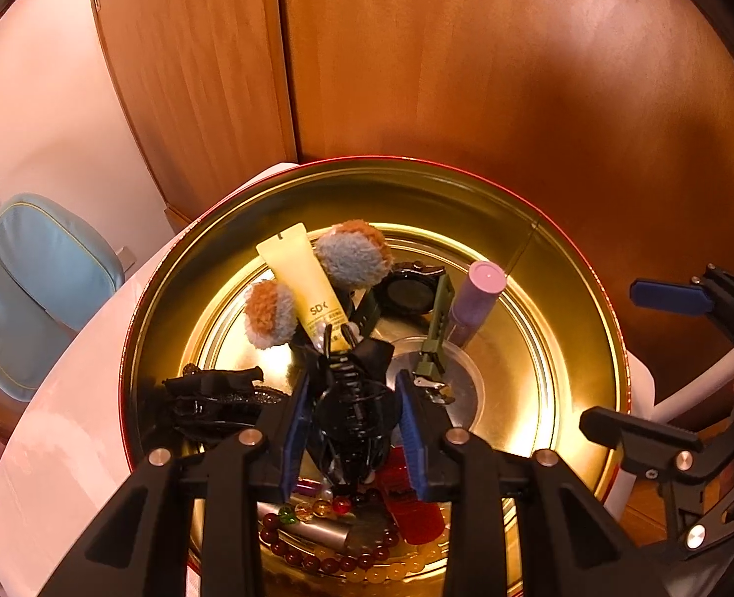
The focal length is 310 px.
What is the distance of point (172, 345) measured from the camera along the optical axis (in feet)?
0.51

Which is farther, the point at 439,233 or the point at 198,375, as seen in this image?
the point at 439,233

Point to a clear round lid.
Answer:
(460,377)

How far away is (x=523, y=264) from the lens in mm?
208

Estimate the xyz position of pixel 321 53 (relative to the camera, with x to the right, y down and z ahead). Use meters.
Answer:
(-0.043, -0.252, 0.234)

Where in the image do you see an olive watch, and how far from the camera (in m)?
(435, 325), 0.165 m

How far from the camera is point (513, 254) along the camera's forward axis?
21.3 cm

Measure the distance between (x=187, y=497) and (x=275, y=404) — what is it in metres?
0.04

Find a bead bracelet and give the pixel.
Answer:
(336, 561)

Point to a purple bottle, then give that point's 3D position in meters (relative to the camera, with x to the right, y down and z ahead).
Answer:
[475, 298], at (0.057, 0.000, 0.153)

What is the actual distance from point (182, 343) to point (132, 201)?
3.160 ft

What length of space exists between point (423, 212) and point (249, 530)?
0.23m

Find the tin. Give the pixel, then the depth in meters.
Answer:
[579, 298], 0.160 meters

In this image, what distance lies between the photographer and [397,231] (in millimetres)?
250

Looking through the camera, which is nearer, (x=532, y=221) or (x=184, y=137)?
(x=532, y=221)

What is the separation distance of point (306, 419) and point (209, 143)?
52.3 centimetres

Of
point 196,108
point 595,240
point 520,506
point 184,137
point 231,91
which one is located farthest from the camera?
point 184,137

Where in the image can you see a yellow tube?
(307,283)

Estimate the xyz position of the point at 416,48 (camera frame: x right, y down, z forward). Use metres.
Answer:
(0.044, -0.208, 0.188)

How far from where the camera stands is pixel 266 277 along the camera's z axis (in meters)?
0.22

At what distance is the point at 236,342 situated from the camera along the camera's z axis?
0.650 ft

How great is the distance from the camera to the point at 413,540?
11.8 centimetres

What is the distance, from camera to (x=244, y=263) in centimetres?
20.2
